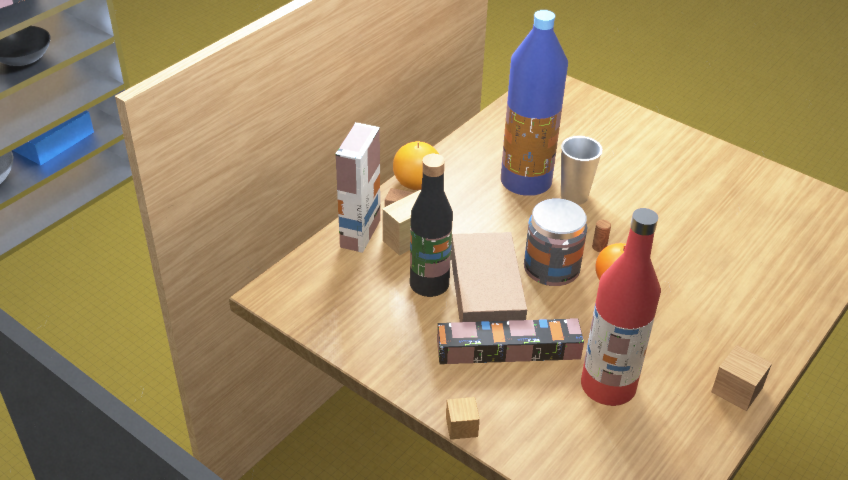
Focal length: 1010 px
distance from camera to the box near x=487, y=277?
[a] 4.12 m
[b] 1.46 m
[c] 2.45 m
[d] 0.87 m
[b] 1.46 m
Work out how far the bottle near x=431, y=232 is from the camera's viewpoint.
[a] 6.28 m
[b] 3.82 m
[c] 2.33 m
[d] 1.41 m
[d] 1.41 m
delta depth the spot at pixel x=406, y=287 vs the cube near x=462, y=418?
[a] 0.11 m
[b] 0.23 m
[b] 0.23 m
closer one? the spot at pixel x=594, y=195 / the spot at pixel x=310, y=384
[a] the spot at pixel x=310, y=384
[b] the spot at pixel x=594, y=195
[b] the spot at pixel x=594, y=195
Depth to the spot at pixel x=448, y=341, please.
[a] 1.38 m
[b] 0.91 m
[a] 1.38 m
